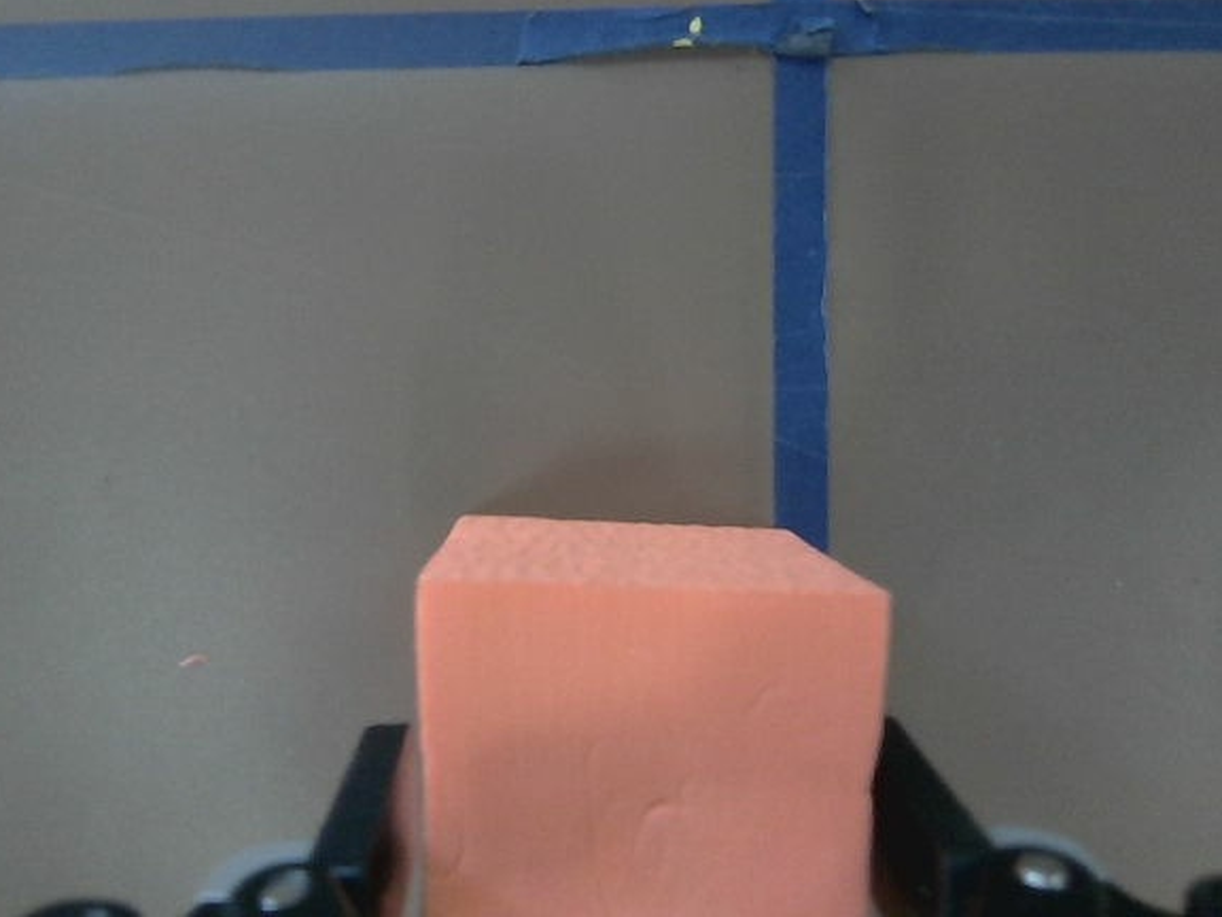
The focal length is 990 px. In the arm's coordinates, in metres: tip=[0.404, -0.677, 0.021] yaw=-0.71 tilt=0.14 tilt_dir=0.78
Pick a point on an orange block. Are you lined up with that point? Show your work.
Orange block: pixel (650, 714)
Where the gripper would land: (627, 765)
Gap right in the picture ≈ -0.001 m
Gap up in the picture ≈ 0.019 m
Picture right, in the arm's axes = (cos(yaw), sin(yaw)) = (cos(-0.71), sin(-0.71)) = (0.758, -0.652)
Picture up, in the arm's axes = (-sin(yaw), cos(yaw)) = (0.652, 0.758)
Move = gap right × picture right + gap up × picture up = -0.001 × (0.758, -0.652) + 0.019 × (0.652, 0.758) = (0.012, 0.015) m
Goal = tip + move = (0.404, -0.677) + (0.012, 0.015) = (0.416, -0.662) m
Length of the move = √(0.012² + 0.015²) = 0.019 m
Lined up (within 0.02 m)? 0.019 < 0.02, so yes
